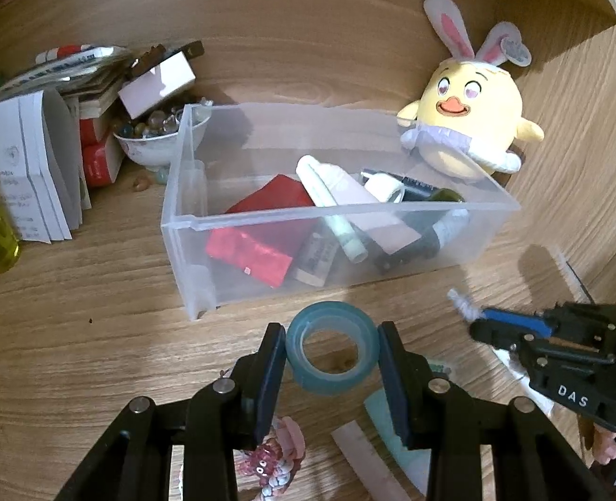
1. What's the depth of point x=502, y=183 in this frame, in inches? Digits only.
14.9
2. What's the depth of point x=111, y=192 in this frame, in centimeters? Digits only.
24.4
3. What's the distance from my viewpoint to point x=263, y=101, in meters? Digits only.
0.336
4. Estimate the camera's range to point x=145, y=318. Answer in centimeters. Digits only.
16.4
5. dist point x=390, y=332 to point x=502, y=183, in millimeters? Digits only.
411
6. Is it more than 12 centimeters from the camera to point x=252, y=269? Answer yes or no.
yes
